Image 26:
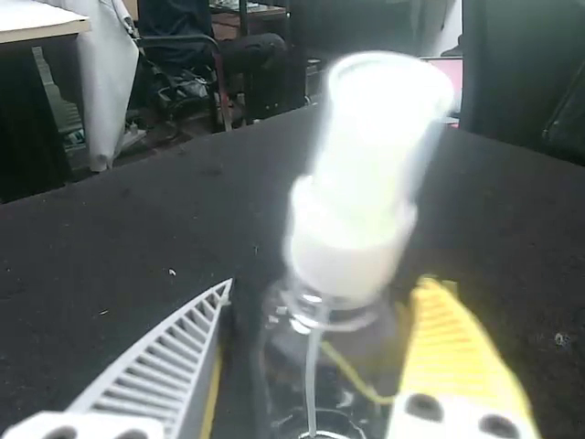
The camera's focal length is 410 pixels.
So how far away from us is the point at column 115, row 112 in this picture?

1.52 metres

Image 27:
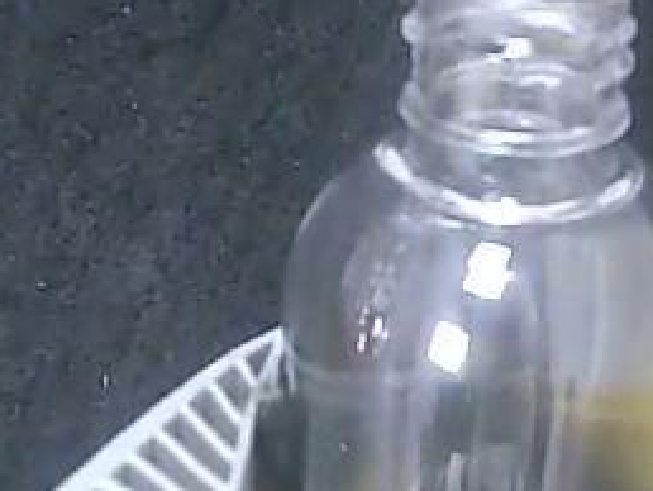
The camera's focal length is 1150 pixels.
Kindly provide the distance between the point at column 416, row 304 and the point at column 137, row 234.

0.08 metres

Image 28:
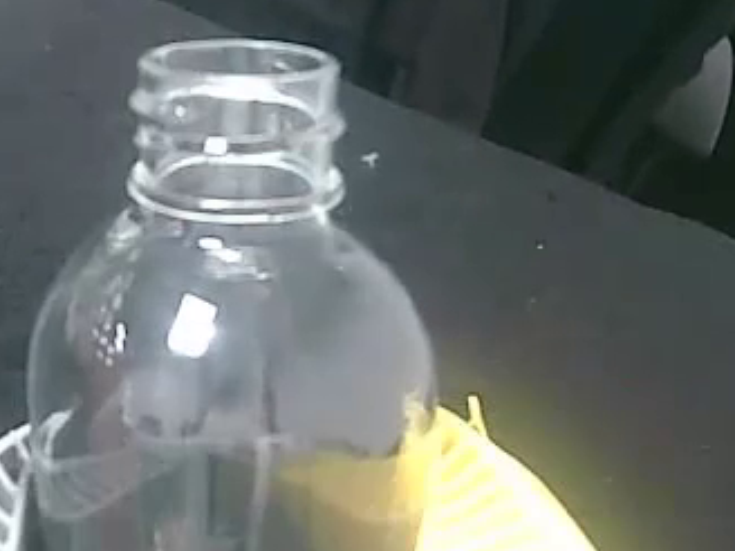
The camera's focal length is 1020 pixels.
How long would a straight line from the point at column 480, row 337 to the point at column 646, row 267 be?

0.10 metres

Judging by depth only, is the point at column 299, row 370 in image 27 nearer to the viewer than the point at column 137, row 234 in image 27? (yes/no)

Yes

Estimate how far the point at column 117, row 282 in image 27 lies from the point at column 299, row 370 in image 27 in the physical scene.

0.07 metres

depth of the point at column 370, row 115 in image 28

0.49 metres

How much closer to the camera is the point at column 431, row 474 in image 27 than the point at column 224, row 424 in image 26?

0.07 metres

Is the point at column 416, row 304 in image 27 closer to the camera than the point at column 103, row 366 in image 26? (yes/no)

Yes

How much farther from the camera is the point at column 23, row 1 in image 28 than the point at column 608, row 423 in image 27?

0.39 metres

